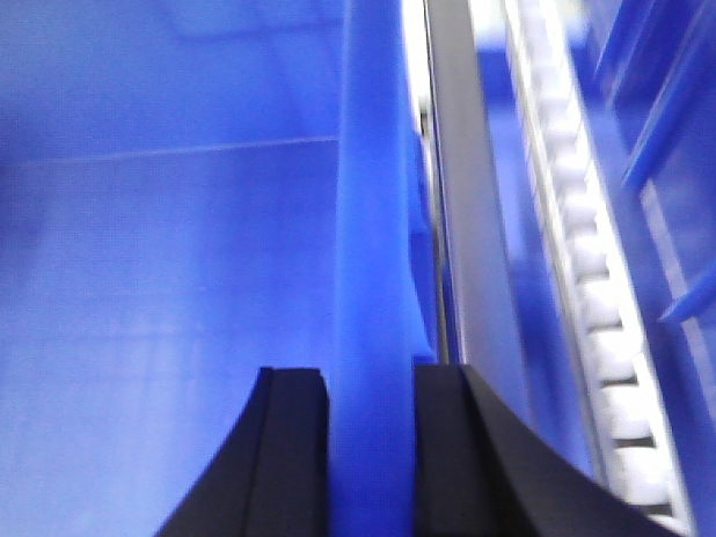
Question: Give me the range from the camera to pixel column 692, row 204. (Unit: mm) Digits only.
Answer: 319

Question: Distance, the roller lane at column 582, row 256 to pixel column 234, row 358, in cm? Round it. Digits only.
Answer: 23

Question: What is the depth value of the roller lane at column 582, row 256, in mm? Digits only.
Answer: 375

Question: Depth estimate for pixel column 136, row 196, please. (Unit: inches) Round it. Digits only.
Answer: 13

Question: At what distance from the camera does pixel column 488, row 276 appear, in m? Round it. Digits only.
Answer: 0.31

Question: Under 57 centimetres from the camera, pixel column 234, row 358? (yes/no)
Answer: Yes

